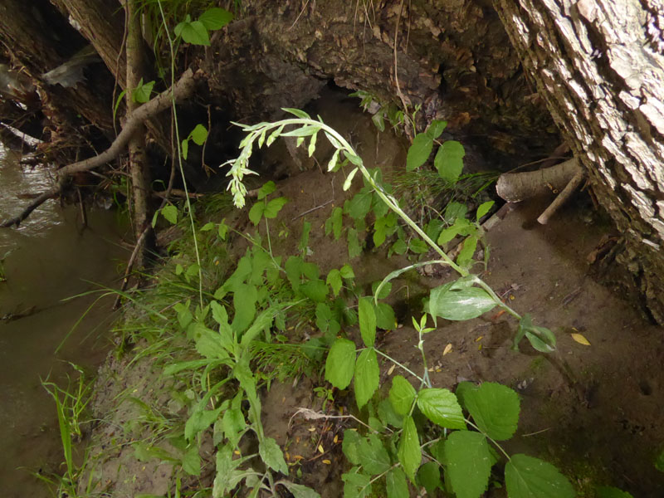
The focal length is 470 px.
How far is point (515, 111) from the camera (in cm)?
61.5
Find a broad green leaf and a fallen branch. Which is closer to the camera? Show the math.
Broad green leaf: at (459, 303), depth ≈ 45.0 cm
Fallen branch: at (536, 181), depth ≈ 60.5 cm
Compare the depths: 45.0 < 60.5
Answer: broad green leaf
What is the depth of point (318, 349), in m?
0.72
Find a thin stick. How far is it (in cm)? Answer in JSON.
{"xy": [561, 197], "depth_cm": 57.7}
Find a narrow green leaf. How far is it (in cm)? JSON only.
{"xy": [409, 448], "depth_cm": 44.8}
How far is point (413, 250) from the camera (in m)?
0.70
